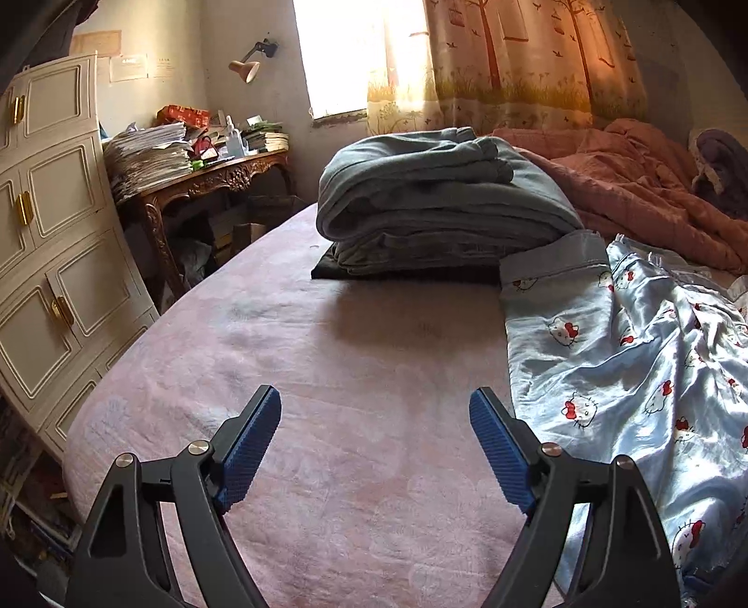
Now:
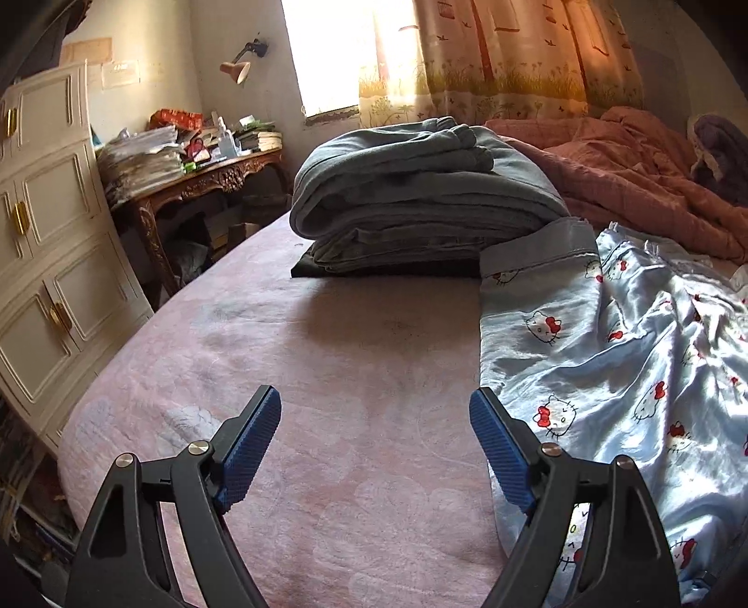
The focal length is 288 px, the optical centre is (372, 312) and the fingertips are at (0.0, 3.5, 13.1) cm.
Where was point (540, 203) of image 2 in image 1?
[556, 215]
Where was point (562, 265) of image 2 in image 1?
[576, 275]
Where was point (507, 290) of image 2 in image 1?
[526, 297]
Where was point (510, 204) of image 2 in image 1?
[529, 215]
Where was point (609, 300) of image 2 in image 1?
[619, 308]
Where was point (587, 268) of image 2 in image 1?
[600, 277]
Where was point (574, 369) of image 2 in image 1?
[592, 369]
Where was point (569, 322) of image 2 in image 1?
[585, 327]
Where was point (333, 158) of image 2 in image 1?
[362, 163]
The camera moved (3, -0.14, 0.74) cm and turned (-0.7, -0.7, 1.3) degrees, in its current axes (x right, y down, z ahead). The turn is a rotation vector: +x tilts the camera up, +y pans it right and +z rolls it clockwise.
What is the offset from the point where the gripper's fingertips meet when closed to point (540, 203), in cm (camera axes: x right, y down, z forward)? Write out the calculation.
In image 1: (556, 215)
Lens distortion: too large to triangulate
Estimated depth ≈ 23.1 cm
Right of the camera ≈ 16.3 cm
Down from the camera ≈ -10.6 cm
Offset = (right, down, depth) − fingertips = (16.3, -10.6, 23.1) − (0.0, 3.5, 13.1) = (16.3, -14.1, 10.0) cm
Between the fingers? no
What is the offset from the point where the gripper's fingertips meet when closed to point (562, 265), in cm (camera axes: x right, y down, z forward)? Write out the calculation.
In image 1: (576, 275)
Lens distortion: too large to triangulate
Estimated depth ≈ 22.0 cm
Right of the camera ≈ 17.4 cm
Down from the camera ≈ -4.3 cm
Offset = (right, down, depth) − fingertips = (17.4, -4.3, 22.0) − (0.0, 3.5, 13.1) = (17.4, -7.8, 8.9) cm
Between the fingers? no
